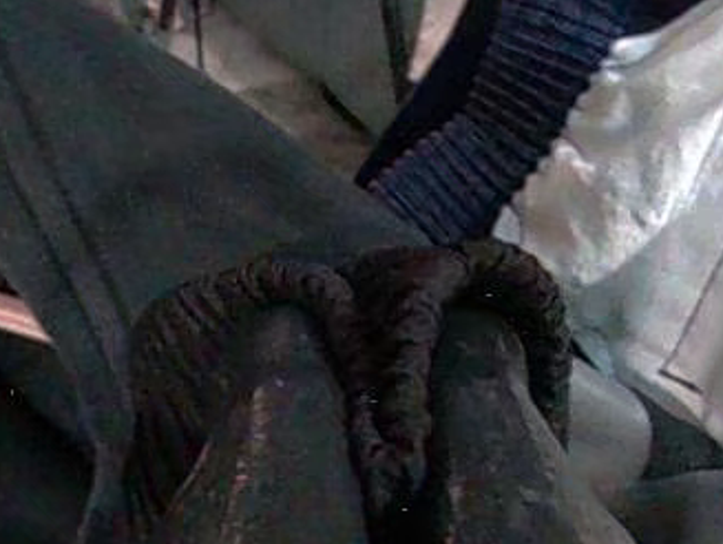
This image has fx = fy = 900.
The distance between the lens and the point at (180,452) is 10 cm.
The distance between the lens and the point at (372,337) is 8 cm.
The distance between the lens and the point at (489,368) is 8 cm.
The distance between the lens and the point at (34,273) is 16 cm.
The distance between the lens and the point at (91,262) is 17 cm.
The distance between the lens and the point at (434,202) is 24 cm.
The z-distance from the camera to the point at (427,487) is 7 cm.
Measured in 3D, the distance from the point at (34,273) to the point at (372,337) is 10 cm.
